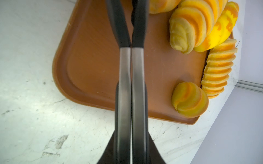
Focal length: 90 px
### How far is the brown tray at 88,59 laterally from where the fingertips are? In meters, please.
Left: 0.044 meters.

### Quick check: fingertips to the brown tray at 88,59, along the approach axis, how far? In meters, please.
0.037 meters.

